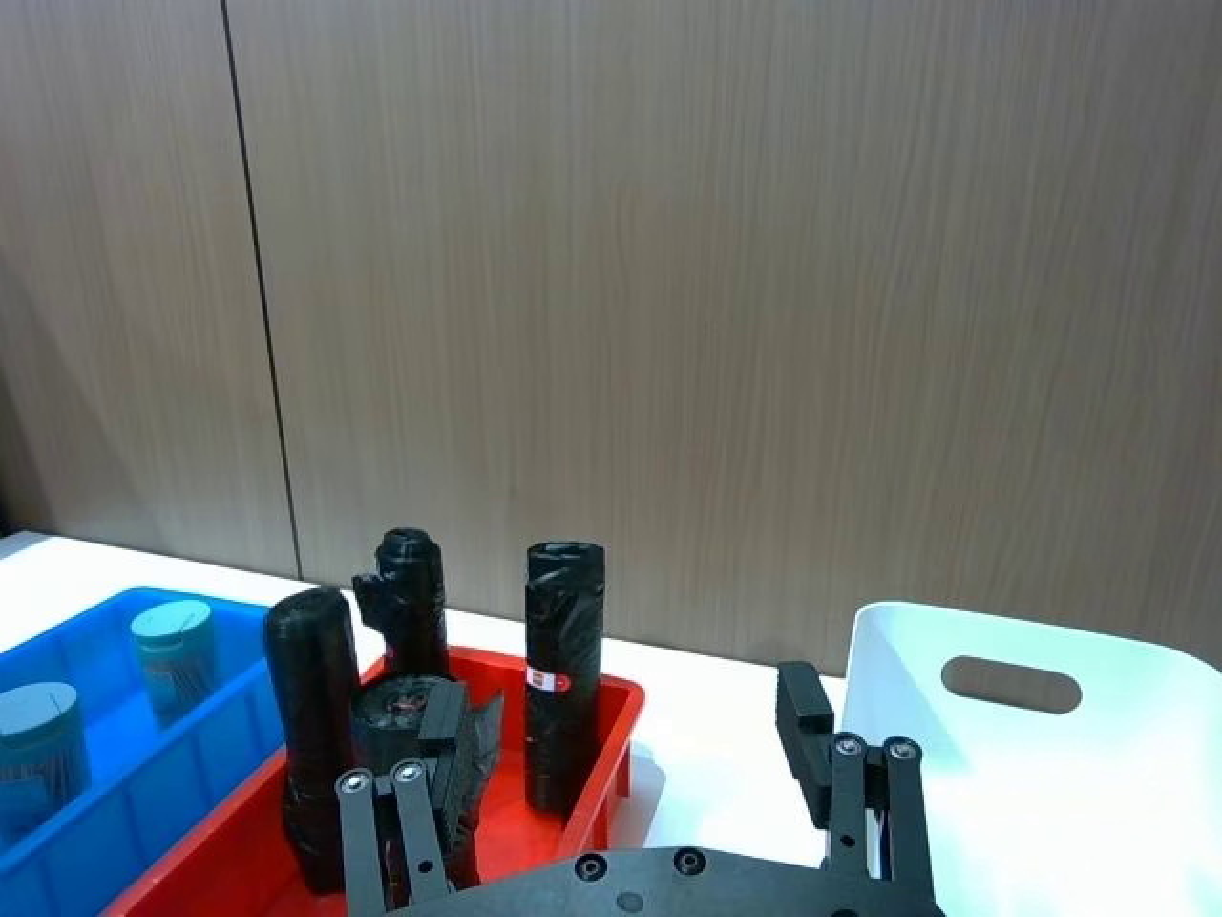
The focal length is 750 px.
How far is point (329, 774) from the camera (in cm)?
37.6
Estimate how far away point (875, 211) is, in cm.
49.4
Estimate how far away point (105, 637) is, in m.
0.548
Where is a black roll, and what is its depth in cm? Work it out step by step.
Location: (566, 574)
Edge pixels: (565, 543), (565, 814)
Apparent size = 814 - 543 = 271 px
Physical size ~ 16.2 cm
Depth = focal length * physical size / apparent size = 750 * 16.2 / 271 = 44.8 cm
